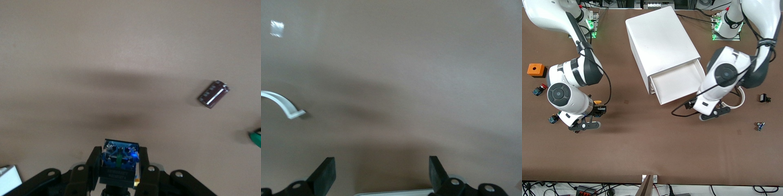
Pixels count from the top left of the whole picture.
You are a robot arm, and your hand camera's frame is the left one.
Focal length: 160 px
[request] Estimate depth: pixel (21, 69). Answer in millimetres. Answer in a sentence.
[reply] The estimated depth of pixel (21, 69) from the camera is 321 mm.
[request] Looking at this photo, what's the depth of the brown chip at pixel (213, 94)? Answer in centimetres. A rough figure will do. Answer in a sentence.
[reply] From where the picture was taken, the brown chip at pixel (213, 94) is about 30 cm away.
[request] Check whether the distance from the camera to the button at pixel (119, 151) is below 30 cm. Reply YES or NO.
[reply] YES
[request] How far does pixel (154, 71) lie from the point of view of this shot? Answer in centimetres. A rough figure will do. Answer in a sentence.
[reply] In camera coordinates, pixel (154, 71) has a depth of 32 cm.
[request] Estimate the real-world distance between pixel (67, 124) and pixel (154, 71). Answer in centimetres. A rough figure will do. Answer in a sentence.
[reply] The direct distance between pixel (67, 124) and pixel (154, 71) works out to 22 cm.
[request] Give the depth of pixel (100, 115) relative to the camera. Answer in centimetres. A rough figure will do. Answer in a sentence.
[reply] The z-distance from the camera to pixel (100, 115) is 34 cm.
